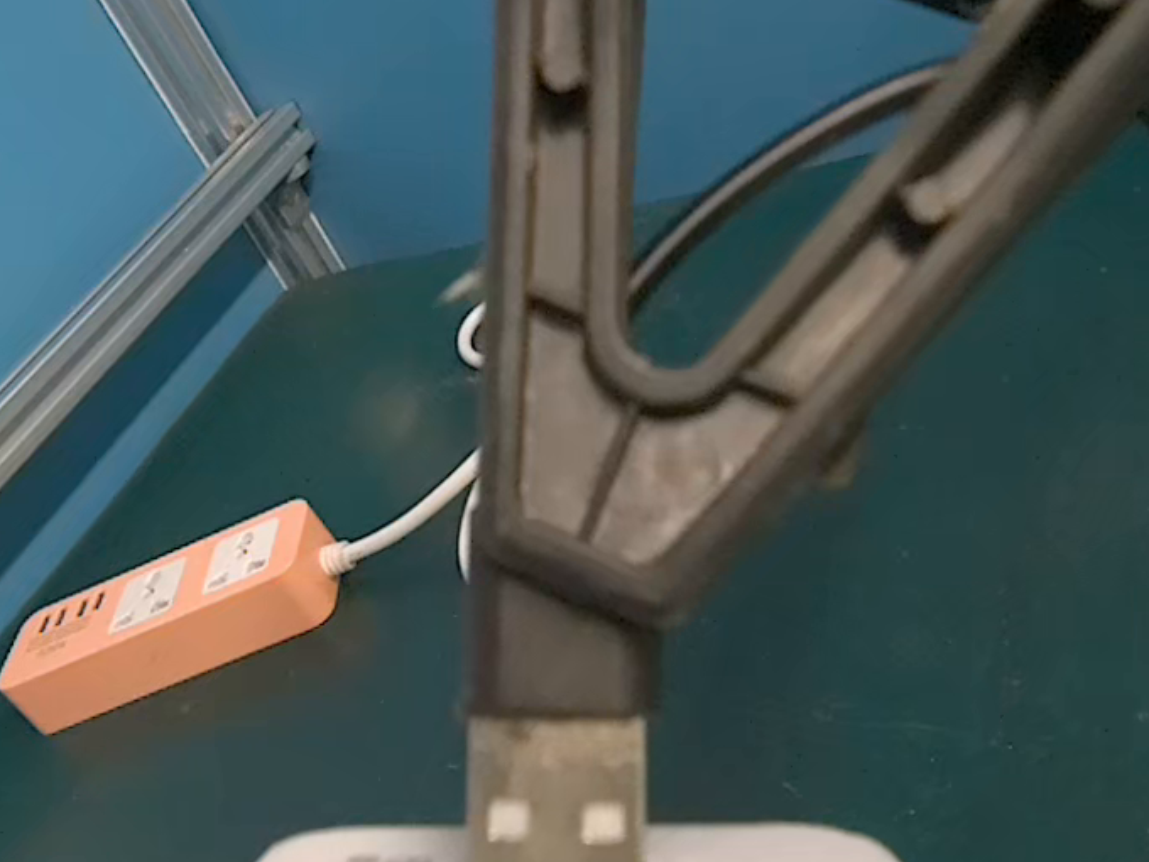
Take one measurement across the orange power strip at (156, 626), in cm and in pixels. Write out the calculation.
Actual size ≈ 15.2 cm
Edges: (0, 692), (322, 556)
Apparent size = √((322 − 0)² + (692 − 556)²) = 350 px
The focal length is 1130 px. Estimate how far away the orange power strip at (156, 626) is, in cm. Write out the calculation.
Distance from the camera = focal length × actual size / apparent size = 1130 × 15.2 / 350 = 49.1 cm
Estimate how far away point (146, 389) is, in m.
0.677
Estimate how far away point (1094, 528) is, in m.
0.336
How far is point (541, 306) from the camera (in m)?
0.070
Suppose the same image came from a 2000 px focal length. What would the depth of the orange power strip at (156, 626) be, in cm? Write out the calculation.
Distance from the camera = focal length × actual size / apparent size = 2000 × 15.2 / 350 = 86.9 cm
